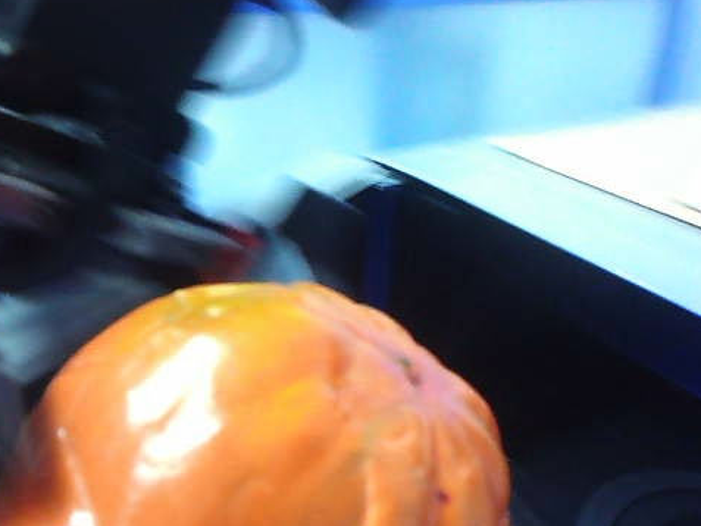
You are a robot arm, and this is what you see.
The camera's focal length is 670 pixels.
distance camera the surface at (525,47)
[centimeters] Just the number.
60.1
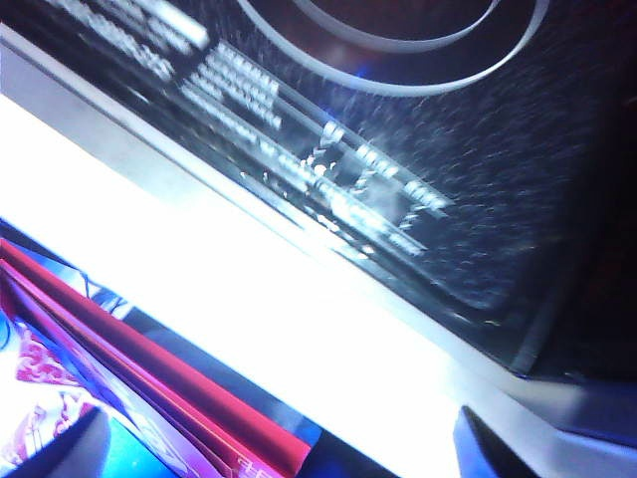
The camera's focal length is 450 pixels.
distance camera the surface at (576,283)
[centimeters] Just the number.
18.2
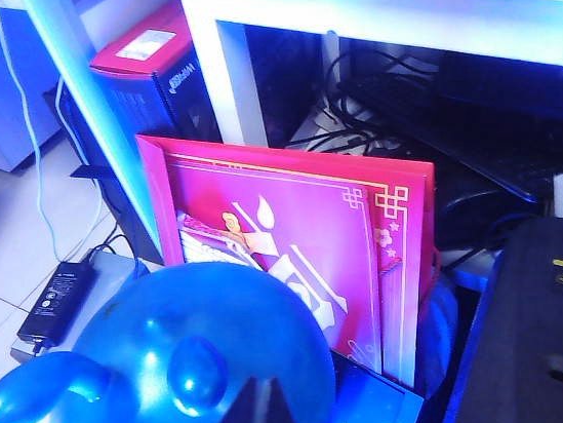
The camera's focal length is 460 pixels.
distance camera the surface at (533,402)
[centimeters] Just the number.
34.0
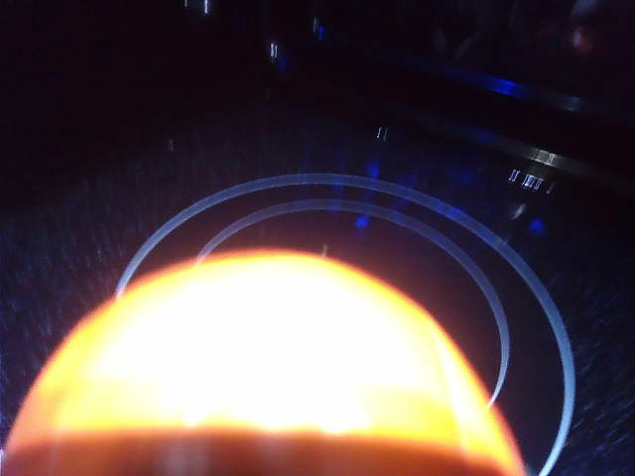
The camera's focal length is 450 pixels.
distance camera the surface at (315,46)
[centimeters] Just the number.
31.7
